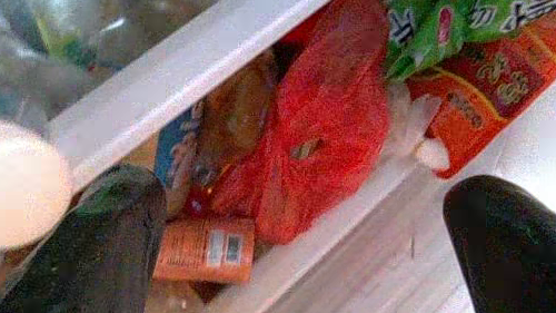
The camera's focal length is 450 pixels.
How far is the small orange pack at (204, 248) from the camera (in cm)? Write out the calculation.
Actual size ~ 4.1 cm
Edges: (204, 219), (204, 282)
Size in pixels = 282 - 219 = 63 px
Depth = focal length * actual size / size in pixels = 450 * 4.1 / 63 = 29.3 cm
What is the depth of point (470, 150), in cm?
37.9
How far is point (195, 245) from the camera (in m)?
0.298
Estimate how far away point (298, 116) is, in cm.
31.1
